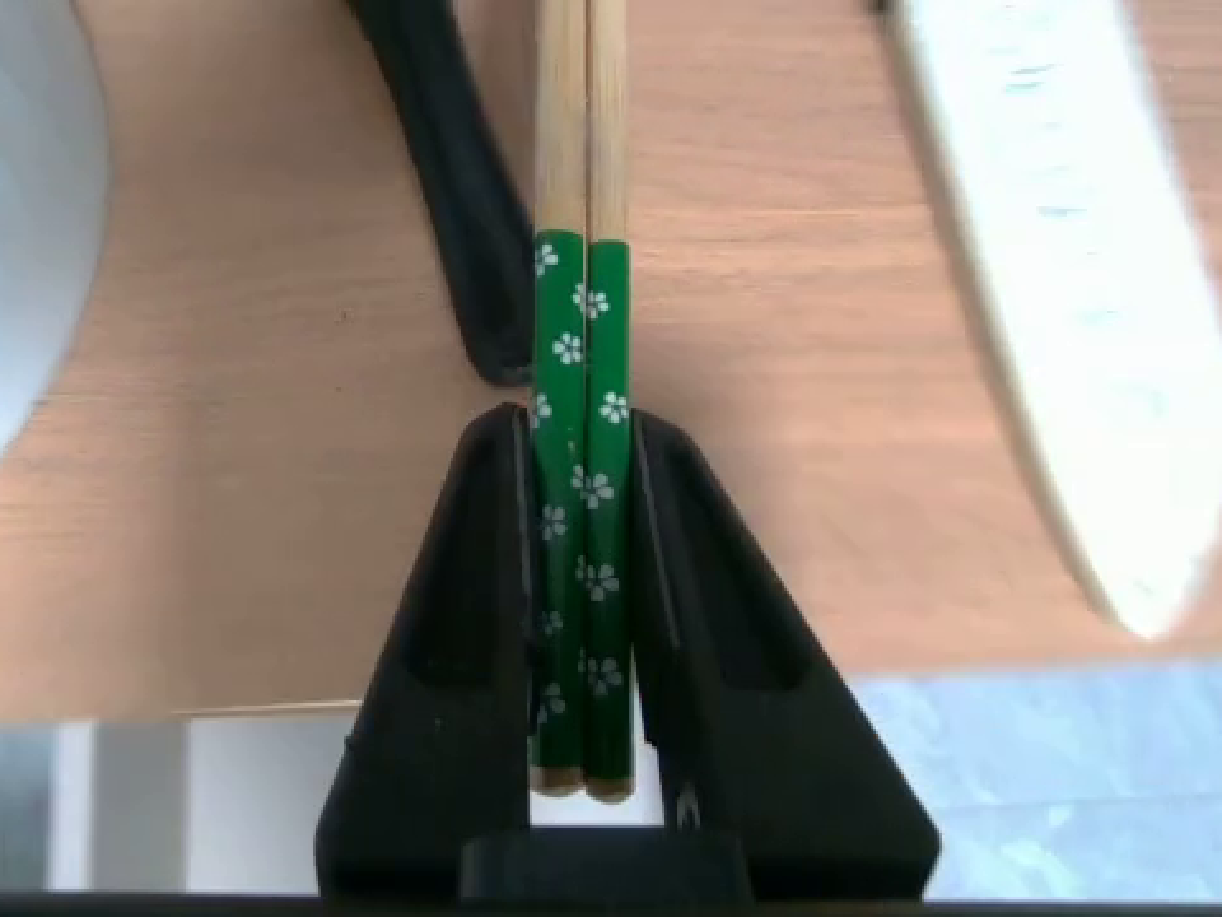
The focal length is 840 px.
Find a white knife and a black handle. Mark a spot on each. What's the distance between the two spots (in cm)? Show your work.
White knife: pixel (1080, 332), depth ≈ 16.6 cm
Black handle: pixel (441, 207), depth ≈ 16.3 cm
Difference in the image plane ≈ 13.0 cm
Depth difference = 16.6 - 16.3 = 0.3 cm
Straight-line distance = √(difference in the image plane² + depth difference²) = √(13.0² + 0.3²) = 13.0 cm
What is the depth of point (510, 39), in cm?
17.9
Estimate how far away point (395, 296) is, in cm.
16.6
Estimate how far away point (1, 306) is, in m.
0.16
